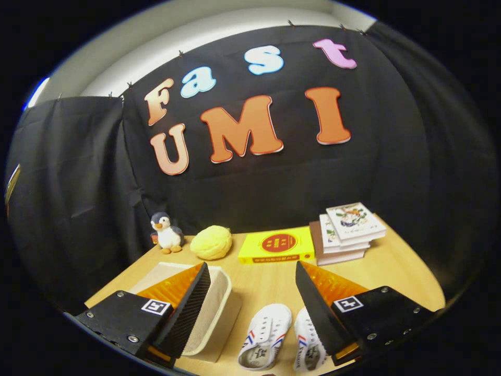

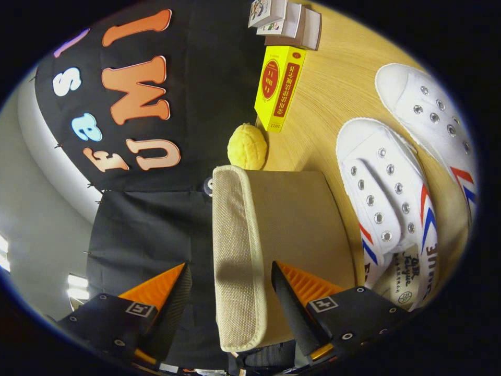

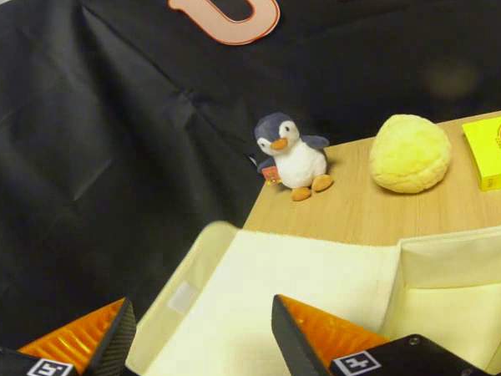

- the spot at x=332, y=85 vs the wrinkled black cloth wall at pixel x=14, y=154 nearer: The wrinkled black cloth wall at pixel x=14, y=154.
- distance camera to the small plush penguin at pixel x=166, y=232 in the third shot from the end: 716 mm.
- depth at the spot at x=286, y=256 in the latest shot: 540 mm.
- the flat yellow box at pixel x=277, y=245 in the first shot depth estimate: 570 mm.
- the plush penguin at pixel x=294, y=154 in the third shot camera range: 618 mm.
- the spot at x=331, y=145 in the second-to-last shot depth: 237 mm.
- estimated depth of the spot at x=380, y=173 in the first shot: 657 mm.
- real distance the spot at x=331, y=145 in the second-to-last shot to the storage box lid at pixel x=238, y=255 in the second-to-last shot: 221 mm.
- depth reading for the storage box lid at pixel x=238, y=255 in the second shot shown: 138 mm.
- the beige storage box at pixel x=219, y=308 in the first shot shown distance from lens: 238 mm.
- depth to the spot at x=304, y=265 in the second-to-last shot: 149 mm.
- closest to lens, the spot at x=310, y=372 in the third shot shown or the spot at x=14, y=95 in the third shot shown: The spot at x=310, y=372 in the third shot shown.
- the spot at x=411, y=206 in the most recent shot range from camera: 454 mm.
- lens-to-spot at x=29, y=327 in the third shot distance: 461 mm.
